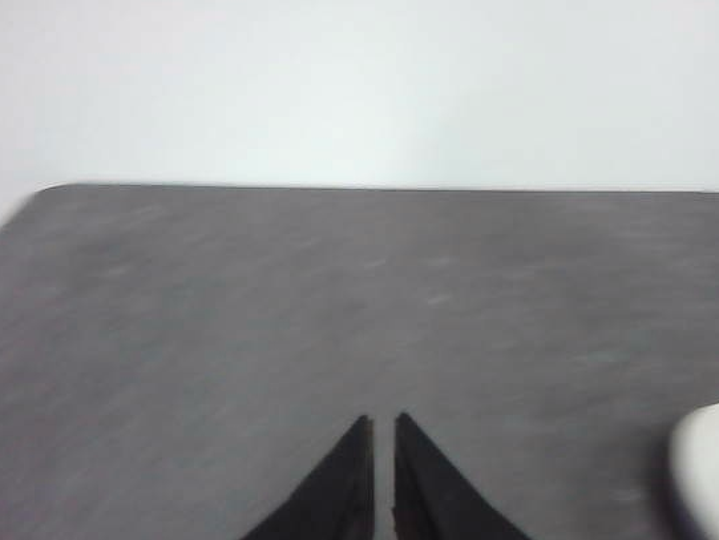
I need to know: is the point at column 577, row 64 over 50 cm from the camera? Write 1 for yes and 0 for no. 1
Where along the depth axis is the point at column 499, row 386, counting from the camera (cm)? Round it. The range from the camera to the point at column 499, row 386 is 44 cm.
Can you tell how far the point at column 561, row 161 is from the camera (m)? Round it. Measured from the camera, the point at column 561, row 161 is 0.78 m away.
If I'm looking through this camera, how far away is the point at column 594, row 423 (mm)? Looking through the camera, the point at column 594, row 423 is about 411 mm away.
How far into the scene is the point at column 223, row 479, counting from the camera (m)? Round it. The z-distance from the camera to the point at column 223, row 479 is 0.36 m.
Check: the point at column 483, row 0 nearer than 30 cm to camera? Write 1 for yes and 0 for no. 0
